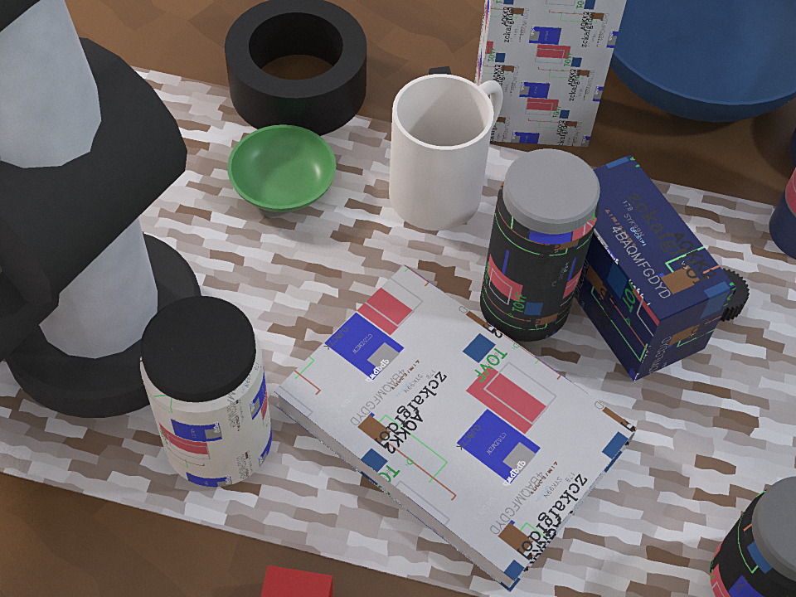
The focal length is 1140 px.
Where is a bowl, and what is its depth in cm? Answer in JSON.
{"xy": [281, 167], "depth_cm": 90.5}
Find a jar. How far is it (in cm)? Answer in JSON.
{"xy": [207, 390], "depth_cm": 65.1}
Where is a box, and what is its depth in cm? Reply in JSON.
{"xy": [647, 275], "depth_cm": 76.4}
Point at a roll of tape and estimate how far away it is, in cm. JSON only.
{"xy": [290, 36], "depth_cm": 96.1}
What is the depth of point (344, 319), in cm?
83.4
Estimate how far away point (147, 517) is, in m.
0.75
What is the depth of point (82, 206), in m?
0.62
